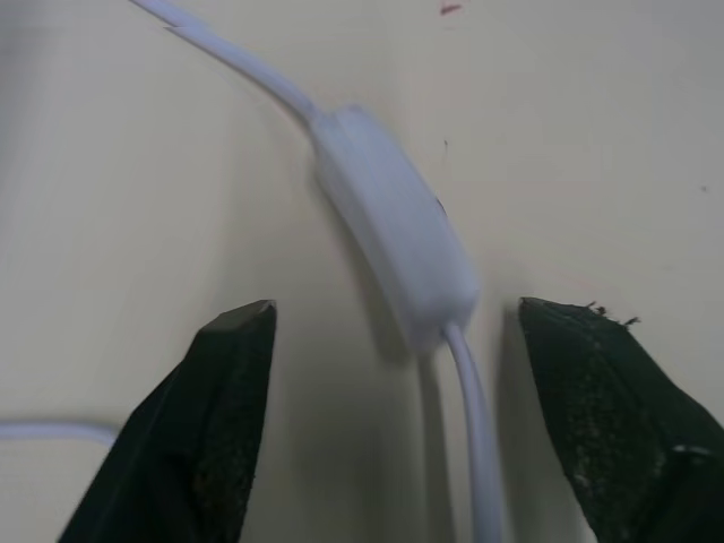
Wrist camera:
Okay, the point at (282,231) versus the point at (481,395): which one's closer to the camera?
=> The point at (481,395).
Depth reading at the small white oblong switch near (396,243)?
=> 9.1 cm.
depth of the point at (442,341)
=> 9.5 cm.
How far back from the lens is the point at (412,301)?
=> 8.8 cm.
